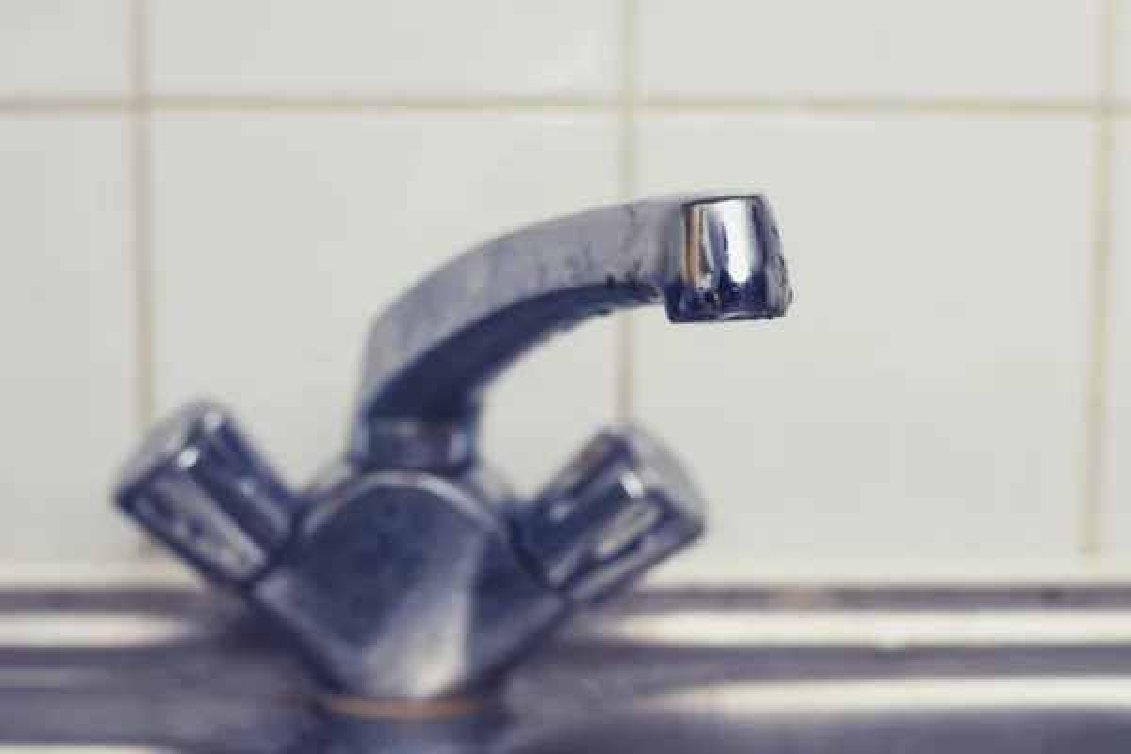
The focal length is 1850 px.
Would you mind estimating how wide the metal neck of faucet at pixel 551,300 is?
Options: 15 millimeters | 28 millimeters | 8 millimeters | 4 millimeters
28 millimeters
Give your best guess for how wide the faucet handle at pixel 609,515 is.
Options: 90 millimeters | 51 millimeters
51 millimeters
What's the camera depth reading for the ridged faucet handle at pixel 208,494?
Options: 1176 millimeters | 364 millimeters | 538 millimeters | 796 millimeters
538 millimeters
To pick up the ridged faucet handle at pixel 208,494, how wide is it across?
Options: 16 millimeters | 51 millimeters | 92 millimeters | 29 millimeters
51 millimeters
Between the faucet handle at pixel 609,515 and the metal neck of faucet at pixel 551,300, how far is it?
Options: 85 millimeters | 124 millimeters
85 millimeters
